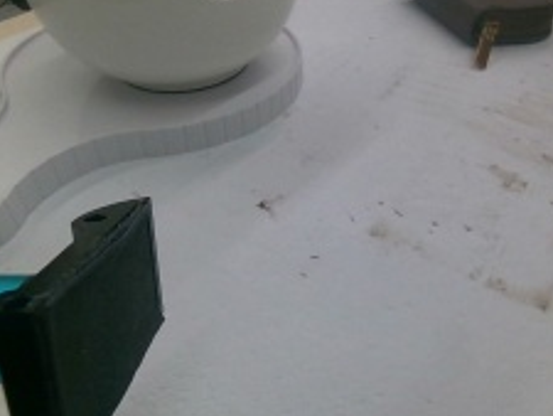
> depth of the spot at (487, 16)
34.0 cm.
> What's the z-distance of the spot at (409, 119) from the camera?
29.1 cm.
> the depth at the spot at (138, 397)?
16.7 cm.
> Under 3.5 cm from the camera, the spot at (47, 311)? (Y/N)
N.
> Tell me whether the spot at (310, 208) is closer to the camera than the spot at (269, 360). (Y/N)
N.
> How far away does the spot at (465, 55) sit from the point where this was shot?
35.6 cm.
